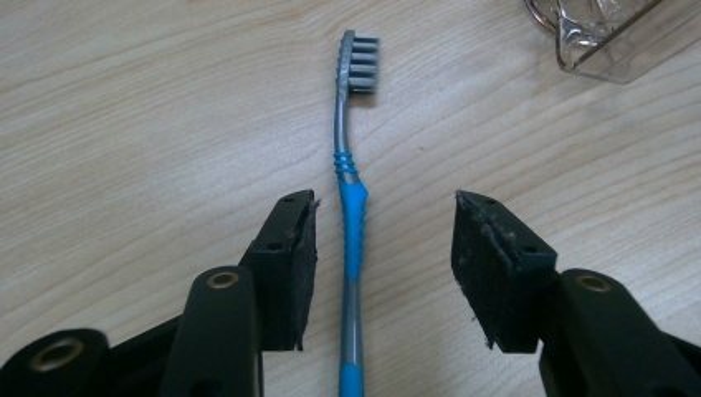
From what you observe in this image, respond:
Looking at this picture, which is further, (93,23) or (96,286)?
(93,23)

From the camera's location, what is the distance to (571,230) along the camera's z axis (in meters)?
0.145

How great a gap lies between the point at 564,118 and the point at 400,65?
2.92 inches

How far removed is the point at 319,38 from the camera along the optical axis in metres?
0.166

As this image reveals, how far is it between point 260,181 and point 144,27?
0.324 ft

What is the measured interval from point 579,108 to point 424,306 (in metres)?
0.108

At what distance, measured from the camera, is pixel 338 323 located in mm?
144

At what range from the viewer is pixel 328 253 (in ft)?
0.490

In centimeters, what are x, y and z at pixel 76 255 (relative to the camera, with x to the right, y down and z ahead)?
(-12.0, 2.5, 15.6)

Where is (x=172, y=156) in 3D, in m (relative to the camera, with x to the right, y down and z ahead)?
(-0.080, -0.019, 0.161)

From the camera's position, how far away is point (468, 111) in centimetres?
15.6

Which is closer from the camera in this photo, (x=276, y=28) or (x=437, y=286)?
(x=437, y=286)

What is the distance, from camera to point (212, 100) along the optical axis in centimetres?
16.5

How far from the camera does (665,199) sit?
144 mm

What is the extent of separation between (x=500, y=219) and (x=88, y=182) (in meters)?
0.173

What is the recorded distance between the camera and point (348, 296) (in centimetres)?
13.7

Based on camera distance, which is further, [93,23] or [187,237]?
[93,23]

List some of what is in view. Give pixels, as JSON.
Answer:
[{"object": "glass mug", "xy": [599, 38]}]
